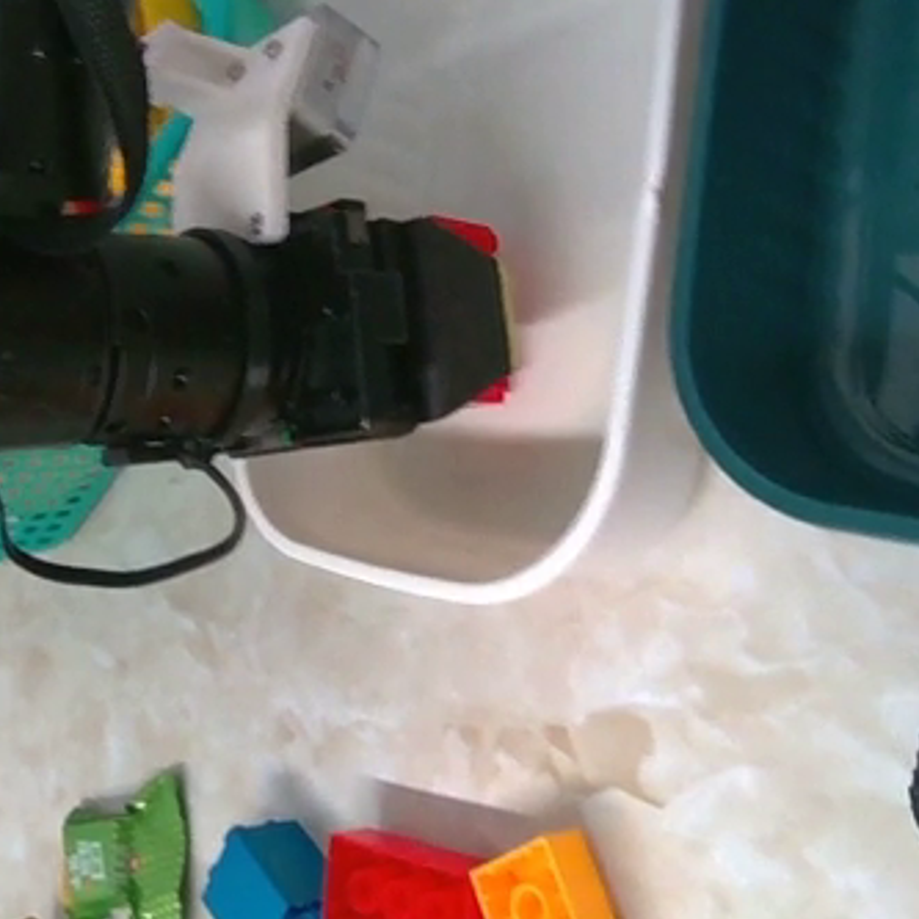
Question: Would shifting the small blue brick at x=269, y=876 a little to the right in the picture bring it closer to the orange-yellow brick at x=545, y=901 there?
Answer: Yes.

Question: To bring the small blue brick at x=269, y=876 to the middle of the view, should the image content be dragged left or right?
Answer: Right.

